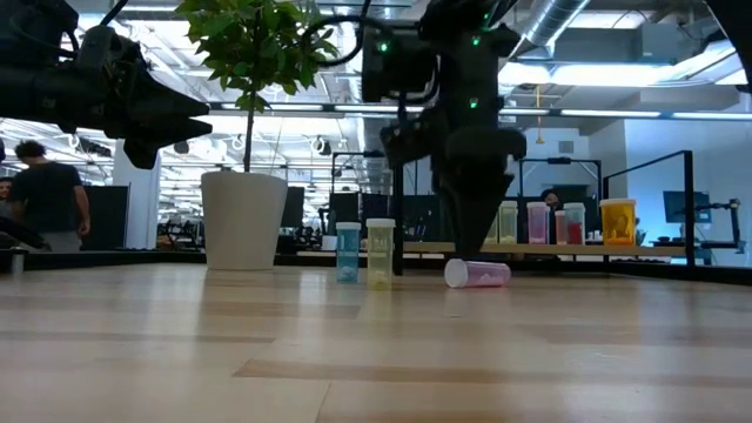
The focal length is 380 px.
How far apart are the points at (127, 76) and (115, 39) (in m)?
0.04
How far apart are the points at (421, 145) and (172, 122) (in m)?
0.30
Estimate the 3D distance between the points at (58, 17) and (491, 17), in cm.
45.1
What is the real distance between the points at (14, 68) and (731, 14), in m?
0.71
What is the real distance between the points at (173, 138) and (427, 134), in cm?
29.8
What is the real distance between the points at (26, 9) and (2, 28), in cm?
2.8
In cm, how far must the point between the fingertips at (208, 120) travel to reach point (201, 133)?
2.0
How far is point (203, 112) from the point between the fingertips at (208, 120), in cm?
2.0
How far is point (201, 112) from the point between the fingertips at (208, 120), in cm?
2.1
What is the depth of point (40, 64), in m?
0.41
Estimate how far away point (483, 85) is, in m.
0.35
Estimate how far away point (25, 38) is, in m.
0.38
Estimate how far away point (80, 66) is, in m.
0.33
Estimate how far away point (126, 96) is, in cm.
37.3
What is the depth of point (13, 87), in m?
0.37
